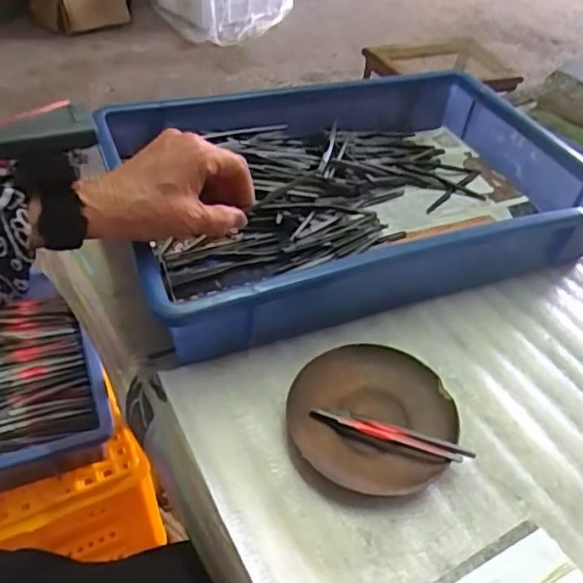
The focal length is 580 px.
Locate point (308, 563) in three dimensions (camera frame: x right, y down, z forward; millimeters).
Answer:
(10, 158, 341)

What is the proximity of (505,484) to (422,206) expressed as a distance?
30.3cm

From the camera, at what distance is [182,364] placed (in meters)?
0.44

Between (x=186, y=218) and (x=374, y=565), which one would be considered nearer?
(x=374, y=565)

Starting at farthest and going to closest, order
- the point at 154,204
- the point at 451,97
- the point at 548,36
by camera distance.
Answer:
the point at 548,36
the point at 451,97
the point at 154,204

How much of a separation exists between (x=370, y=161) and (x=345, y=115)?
0.07m

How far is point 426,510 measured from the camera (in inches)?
14.51

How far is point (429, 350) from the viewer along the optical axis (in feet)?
1.49

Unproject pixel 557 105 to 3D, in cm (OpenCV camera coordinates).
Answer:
(36.5, -25.5, 77.5)

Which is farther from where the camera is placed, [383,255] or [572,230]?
[572,230]

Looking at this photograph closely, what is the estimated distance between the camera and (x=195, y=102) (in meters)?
0.57

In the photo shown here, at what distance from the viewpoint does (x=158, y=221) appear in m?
0.39

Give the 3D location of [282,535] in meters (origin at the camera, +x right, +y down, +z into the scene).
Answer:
(-0.005, 0.145, 0.349)

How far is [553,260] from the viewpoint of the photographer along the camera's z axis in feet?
1.73

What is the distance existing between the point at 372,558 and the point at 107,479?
1.428 ft

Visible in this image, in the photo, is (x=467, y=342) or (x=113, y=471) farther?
(x=113, y=471)

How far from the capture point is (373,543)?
0.35m

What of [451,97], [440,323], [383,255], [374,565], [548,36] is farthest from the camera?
[548,36]

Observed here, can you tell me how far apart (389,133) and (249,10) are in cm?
192.4

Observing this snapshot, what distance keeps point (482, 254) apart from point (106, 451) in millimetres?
495

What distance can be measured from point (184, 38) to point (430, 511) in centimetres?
223.2

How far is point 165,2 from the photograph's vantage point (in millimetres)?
2126

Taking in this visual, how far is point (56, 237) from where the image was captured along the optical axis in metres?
0.39
